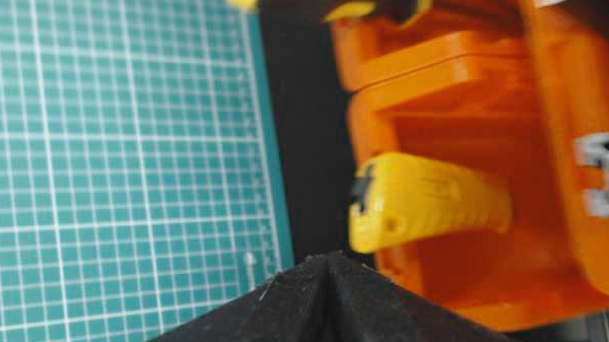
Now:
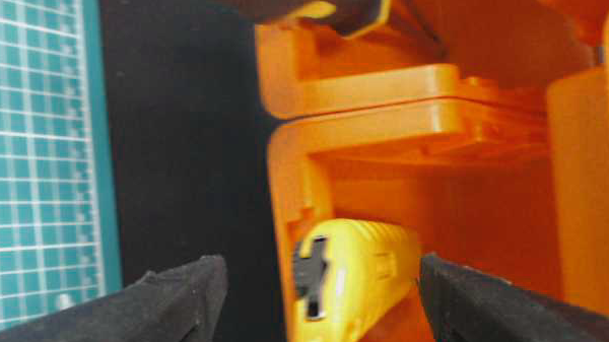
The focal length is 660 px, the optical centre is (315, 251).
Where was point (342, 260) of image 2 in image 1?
[382, 176]
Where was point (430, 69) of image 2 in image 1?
[454, 36]
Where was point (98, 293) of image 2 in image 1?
[274, 255]
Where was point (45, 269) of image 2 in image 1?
[234, 234]
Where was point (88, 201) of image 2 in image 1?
[263, 184]
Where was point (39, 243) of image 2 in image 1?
[228, 214]
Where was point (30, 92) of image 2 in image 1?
[217, 109]
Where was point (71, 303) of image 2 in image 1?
[254, 259]
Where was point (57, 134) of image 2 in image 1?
[237, 137]
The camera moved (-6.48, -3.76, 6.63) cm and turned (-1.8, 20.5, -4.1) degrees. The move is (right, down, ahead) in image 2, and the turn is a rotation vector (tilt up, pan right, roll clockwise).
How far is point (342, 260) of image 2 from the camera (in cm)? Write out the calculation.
Match in image 1: (382, 176)
Lens distortion: small
With the camera's turn undone = (382, 176) rotated by (1.8, -20.5, 4.1) degrees = (148, 149)
Disparity in x = 148 − 342 = -194 px
Pixels from centre = 148 − 315 = -167 px
Depth = (focal length × move right − pixels from centre × move ahead) ÷ disparity = (660 × (-6.48) − (-167) × 6.63) ÷ (-194) = (-4276.8 − (-1107.21)) ÷ (-194) = -3169.59 ÷ (-194) = 16.3 cm
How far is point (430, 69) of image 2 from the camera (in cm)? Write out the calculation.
Match in image 1: (454, 36)
Lens distortion: small
With the camera's turn undone = (454, 36) rotated by (1.8, -20.5, 4.1) degrees = (231, 18)
Disparity in x = 231 − 430 = -199 px
Pixels from centre = 231 − 315 = -84 px
Depth = (focal length × move right − pixels from centre × move ahead) ÷ disparity = (660 × (-6.48) − (-84) × 6.63) ÷ (-199) = (-4276.8 − (-556.92)) ÷ (-199) = -3719.88 ÷ (-199) = 18.7 cm
